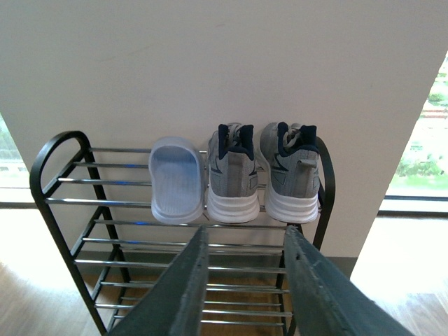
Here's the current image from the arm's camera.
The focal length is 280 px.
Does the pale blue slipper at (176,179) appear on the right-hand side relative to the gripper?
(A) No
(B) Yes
(A)
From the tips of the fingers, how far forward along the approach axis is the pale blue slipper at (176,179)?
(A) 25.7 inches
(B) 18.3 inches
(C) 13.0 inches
(C)
